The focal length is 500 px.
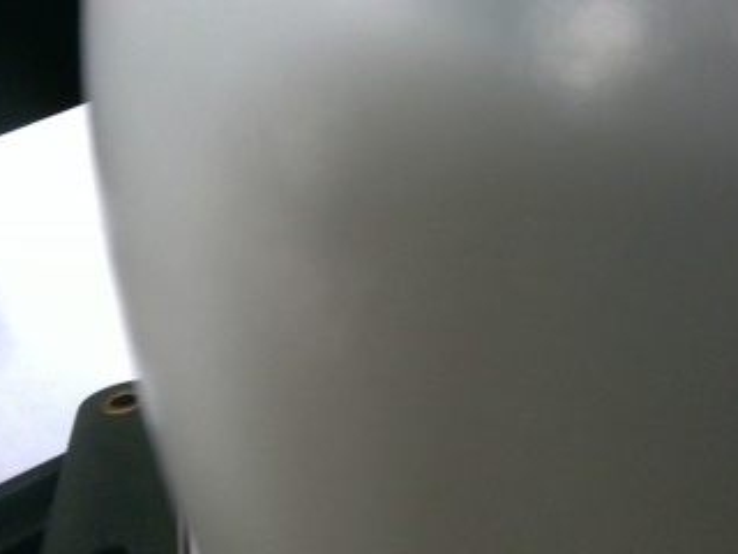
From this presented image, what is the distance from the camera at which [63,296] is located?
33.3 cm

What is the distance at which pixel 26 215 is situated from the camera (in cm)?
37.6

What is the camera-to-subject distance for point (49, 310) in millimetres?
325

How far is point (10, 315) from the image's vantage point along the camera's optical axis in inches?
12.60

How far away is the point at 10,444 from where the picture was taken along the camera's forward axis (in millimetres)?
269

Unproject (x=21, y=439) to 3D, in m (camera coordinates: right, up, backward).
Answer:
(-0.192, -0.090, -0.272)

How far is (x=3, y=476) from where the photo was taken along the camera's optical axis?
25.8 centimetres

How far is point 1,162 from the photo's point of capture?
41.2 centimetres

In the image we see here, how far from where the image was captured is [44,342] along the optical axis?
0.309 m

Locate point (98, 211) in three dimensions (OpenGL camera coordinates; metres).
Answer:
(-0.212, 0.052, -0.387)

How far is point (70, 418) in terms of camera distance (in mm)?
281
